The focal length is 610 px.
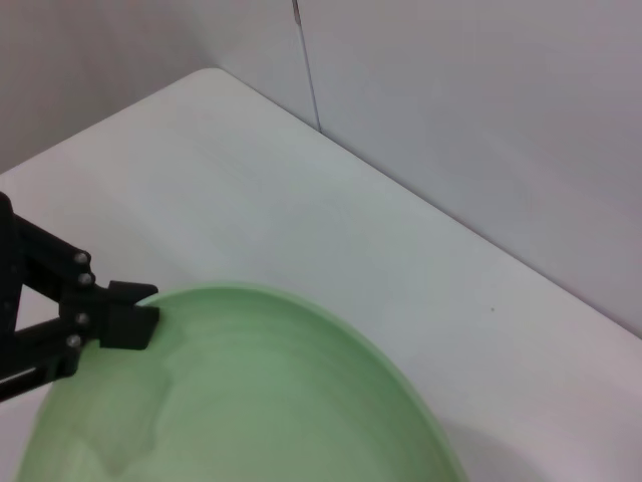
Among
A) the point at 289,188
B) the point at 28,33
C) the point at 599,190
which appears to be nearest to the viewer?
the point at 599,190

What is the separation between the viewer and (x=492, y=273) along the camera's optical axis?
0.480 metres

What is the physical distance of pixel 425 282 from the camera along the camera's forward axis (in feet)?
1.582

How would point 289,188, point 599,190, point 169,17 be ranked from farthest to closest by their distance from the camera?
point 169,17 > point 289,188 > point 599,190

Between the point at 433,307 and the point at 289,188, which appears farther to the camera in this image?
the point at 289,188

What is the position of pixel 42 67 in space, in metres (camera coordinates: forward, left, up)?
(1.072, 0.498, 0.305)

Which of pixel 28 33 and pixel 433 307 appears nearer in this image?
pixel 433 307

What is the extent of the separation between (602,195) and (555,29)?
0.107 meters

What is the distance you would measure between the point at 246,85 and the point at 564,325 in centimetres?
44.5

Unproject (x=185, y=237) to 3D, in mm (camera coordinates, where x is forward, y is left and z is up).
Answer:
(554, 130, 5)

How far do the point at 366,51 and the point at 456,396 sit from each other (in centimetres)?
27.0

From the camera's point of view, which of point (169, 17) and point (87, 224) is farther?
point (169, 17)

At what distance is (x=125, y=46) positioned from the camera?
0.966m

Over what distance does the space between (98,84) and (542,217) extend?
967mm

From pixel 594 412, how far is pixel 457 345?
0.315 feet

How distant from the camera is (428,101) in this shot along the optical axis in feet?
1.500

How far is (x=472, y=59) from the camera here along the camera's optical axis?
398mm

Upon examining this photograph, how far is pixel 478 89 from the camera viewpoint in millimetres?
409

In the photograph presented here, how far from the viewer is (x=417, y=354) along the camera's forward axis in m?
0.438

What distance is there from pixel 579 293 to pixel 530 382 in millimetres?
84

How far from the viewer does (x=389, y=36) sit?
1.477 feet

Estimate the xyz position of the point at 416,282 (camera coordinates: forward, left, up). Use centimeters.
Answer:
(48.3, -7.1, -3.2)

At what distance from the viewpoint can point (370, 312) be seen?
0.469 m
